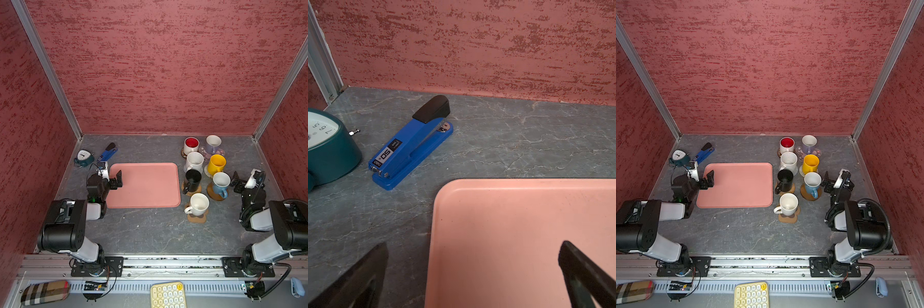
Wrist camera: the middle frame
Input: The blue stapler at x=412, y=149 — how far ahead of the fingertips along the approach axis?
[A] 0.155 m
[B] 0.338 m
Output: A
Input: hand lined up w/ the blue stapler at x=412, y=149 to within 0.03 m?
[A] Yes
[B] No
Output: B
